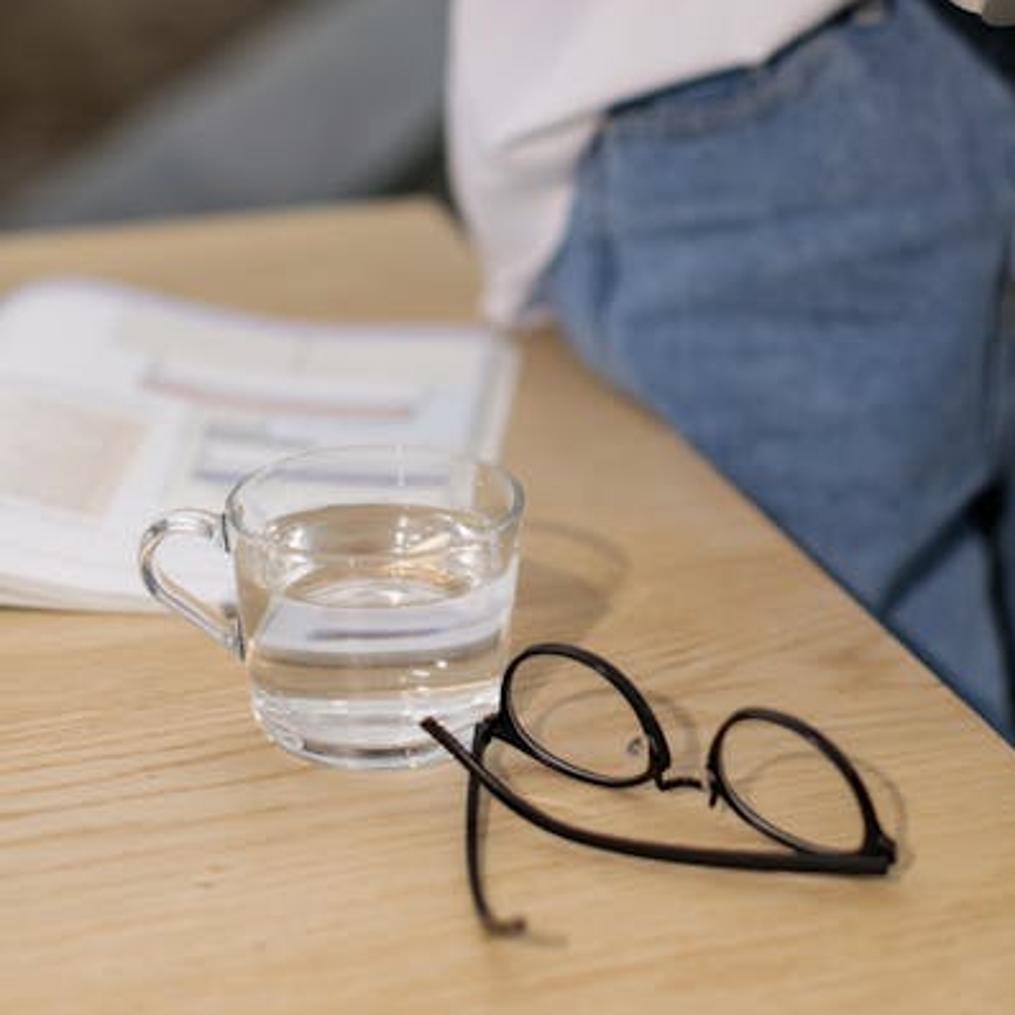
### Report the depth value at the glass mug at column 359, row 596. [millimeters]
1162

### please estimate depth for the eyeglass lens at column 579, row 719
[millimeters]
1163

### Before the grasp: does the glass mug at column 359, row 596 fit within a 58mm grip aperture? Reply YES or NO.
NO

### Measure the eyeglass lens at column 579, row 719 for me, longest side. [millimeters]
54

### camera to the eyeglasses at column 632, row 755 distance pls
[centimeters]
114.5

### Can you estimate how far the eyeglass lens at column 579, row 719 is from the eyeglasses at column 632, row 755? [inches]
1.0

